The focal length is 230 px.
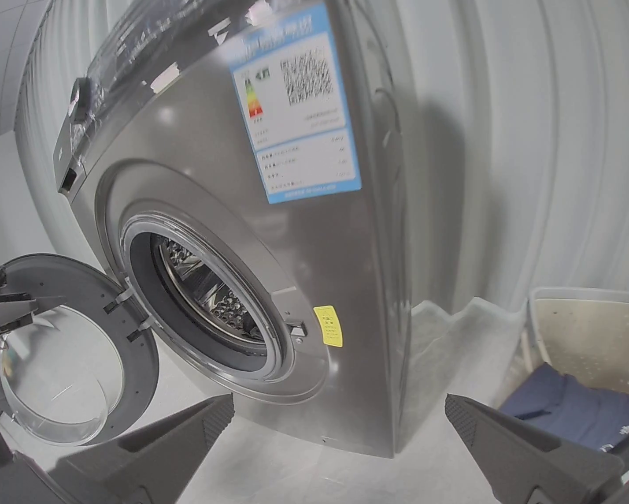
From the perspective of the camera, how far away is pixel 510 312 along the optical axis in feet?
2.103

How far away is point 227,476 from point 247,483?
69mm

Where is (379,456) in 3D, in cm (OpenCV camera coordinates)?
(14.7, 47.6, 39.4)

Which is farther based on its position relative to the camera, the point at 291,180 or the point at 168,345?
the point at 168,345

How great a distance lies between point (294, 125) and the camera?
0.129 metres

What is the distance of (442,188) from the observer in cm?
58.6

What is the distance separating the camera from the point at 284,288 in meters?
0.209

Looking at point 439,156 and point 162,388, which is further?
point 162,388

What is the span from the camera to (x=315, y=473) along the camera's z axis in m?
0.404

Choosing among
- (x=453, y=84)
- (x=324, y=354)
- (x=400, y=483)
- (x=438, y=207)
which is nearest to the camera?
(x=324, y=354)

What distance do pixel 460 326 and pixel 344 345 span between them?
2.283ft

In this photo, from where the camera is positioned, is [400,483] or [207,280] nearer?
[400,483]

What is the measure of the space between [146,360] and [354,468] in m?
0.544

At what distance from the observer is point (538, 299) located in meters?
0.309

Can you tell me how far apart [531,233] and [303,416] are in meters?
0.778

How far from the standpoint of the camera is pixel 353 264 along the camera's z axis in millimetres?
163

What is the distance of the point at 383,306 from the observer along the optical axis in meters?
0.174

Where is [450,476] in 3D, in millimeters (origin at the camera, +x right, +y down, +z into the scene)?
(299, 494, 307)

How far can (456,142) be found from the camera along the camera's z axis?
1.618 ft

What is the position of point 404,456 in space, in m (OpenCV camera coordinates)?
(0.208, 0.483, 0.388)

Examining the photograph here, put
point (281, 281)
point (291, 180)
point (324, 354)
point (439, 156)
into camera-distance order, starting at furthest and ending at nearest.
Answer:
point (439, 156) → point (324, 354) → point (281, 281) → point (291, 180)

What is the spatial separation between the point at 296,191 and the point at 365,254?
0.063 meters

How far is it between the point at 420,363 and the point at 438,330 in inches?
6.19
